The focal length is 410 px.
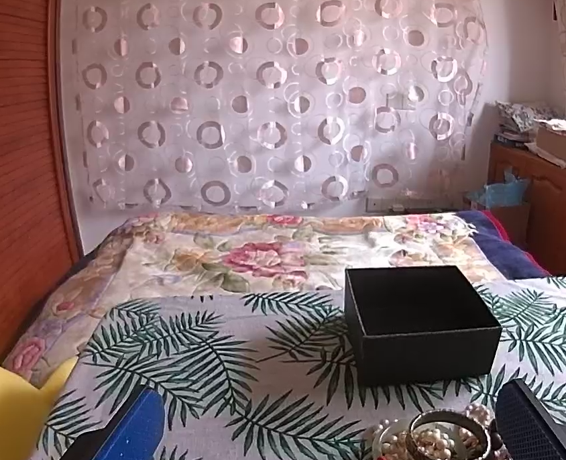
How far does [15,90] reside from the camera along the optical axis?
0.929m

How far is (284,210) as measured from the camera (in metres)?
2.299

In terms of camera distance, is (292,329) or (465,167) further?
(465,167)

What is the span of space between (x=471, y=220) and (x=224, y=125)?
1.318m

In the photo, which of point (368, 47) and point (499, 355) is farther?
point (368, 47)

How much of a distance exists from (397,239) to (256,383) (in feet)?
3.708

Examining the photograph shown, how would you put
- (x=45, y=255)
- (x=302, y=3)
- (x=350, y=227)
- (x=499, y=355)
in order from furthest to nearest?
(x=302, y=3), (x=350, y=227), (x=45, y=255), (x=499, y=355)

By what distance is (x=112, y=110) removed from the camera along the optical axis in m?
2.060

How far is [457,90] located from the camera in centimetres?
206.3

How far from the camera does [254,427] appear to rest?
30.4 centimetres

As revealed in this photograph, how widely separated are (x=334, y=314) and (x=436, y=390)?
156mm

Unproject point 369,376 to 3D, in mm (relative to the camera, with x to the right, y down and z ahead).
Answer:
(72, 124, 330)

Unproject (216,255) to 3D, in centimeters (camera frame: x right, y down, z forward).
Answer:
(-21.2, 8.0, 131.2)

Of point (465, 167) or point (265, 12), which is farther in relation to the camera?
point (465, 167)

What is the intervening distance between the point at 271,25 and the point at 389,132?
0.856 metres

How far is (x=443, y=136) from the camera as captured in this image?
2.149m

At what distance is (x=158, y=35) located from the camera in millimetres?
1943

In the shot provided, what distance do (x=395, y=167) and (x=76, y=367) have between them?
6.852 feet

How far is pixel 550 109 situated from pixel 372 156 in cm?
112.1

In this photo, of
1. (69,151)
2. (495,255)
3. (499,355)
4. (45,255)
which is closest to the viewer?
(499,355)

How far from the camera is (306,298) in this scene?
49.1cm

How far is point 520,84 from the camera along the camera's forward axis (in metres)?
2.064

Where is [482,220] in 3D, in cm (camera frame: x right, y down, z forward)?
(78.9, -5.1, 150.9)
